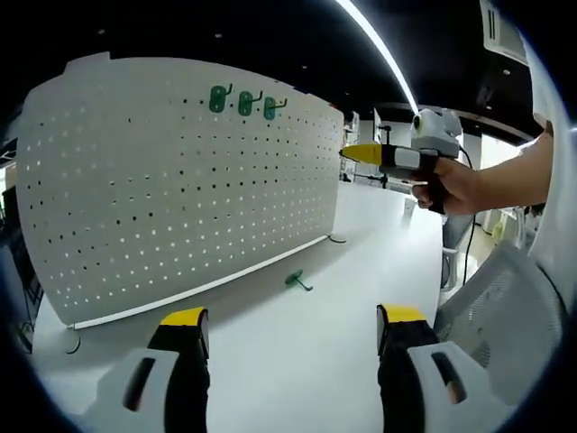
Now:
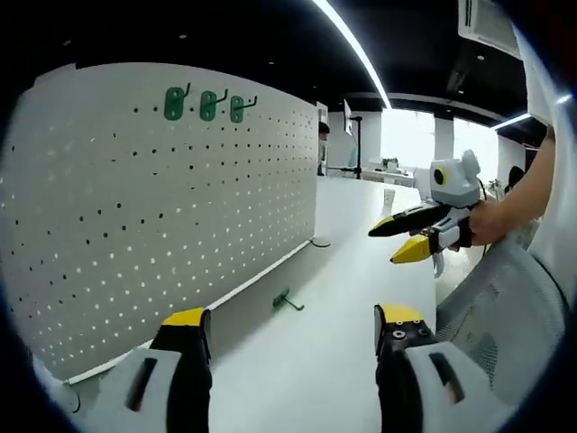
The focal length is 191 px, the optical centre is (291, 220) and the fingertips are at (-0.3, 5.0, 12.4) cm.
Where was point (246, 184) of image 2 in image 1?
[273, 175]
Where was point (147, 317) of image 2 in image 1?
[156, 278]
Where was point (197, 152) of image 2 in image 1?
[234, 141]
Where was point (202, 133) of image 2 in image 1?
[239, 126]
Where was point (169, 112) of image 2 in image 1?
[213, 105]
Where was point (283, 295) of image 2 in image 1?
[296, 276]
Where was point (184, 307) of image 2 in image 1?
[191, 278]
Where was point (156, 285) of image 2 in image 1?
[169, 251]
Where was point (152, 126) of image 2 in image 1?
[198, 116]
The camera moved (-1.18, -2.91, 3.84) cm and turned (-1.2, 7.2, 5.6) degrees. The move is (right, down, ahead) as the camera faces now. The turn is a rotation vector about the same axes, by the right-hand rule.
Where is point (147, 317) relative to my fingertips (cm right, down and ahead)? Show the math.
In image 1: (156, 278)
Lens distortion: too large to triangulate
Estimated depth ~ 18.3 cm
Right of the camera ~ -19.9 cm
Down from the camera ~ 13.4 cm
Offset = (right, down, depth) - fingertips = (-19.9, 13.4, 18.3) - (-0.3, 5.0, 12.4) = (-19.6, 8.4, 5.9) cm
Is that point where the fingertips would close? no
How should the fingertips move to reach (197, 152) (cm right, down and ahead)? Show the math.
In image 1: (234, 141)
Lens distortion: noticeable, but triangulation still works here
Corrected for the turn = (234, 141) rotated by (1.2, -7.2, -5.6) degrees = (198, 140)
Disparity in y = 140 - 152 = -12 px
Pixels from centre = 140 - 220 = -80 px
Depth = (focal length * move down - pixels from centre * move ahead) / disparity = (191 * (-2.91) - (-80) * 3.84) / (-12) = (-555.81 - (-307.2)) / (-12) = -248.61 / (-12) = 20.7 cm
Right of the camera ~ -11.6 cm
Down from the camera ~ -8.6 cm
Offset = (right, down, depth) - fingertips = (-11.6, -8.6, 20.7) - (-0.3, 5.0, 12.4) = (-11.3, -13.6, 8.3) cm
Is that point where the fingertips would close? no
